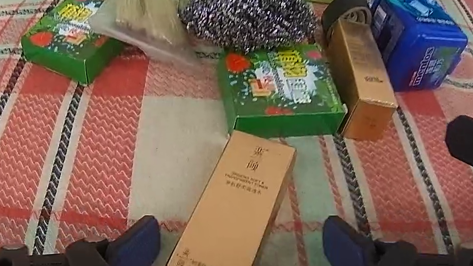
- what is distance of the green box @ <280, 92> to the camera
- 20.1 cm.
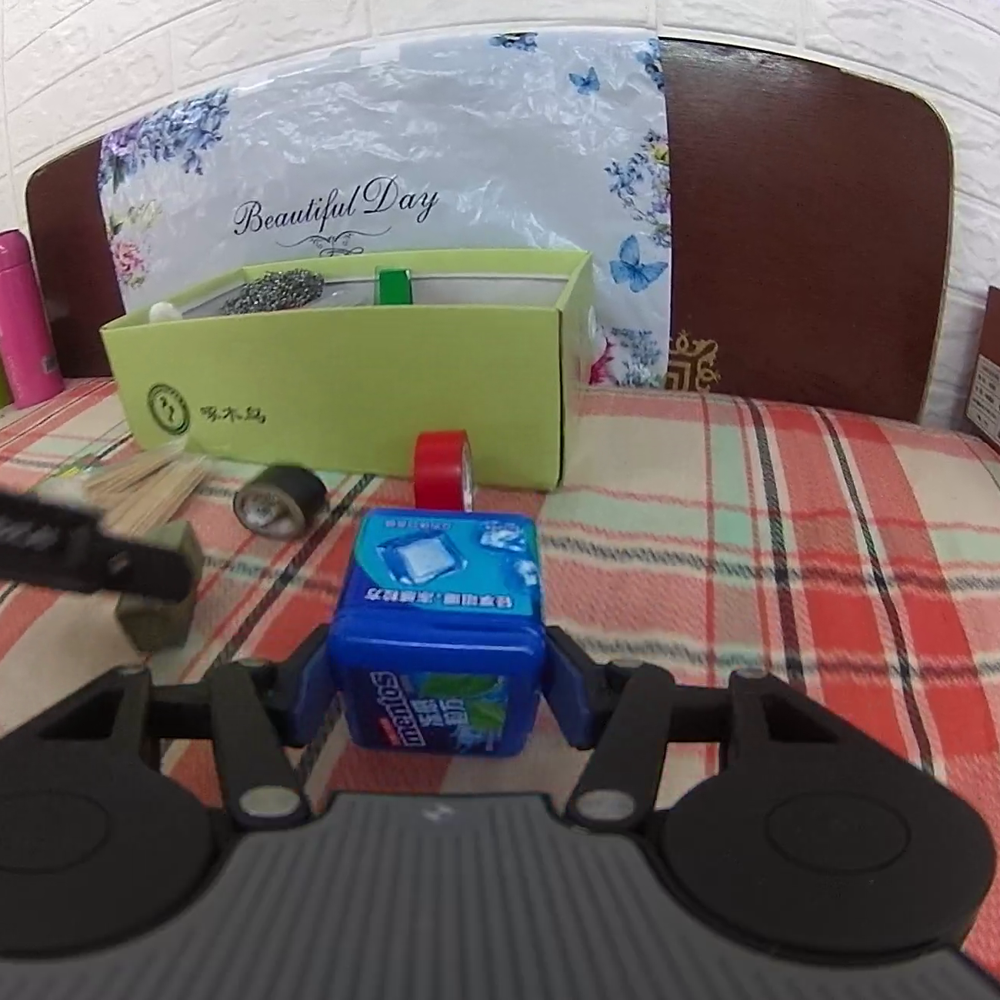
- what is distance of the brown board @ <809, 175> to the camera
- 26.1 cm.
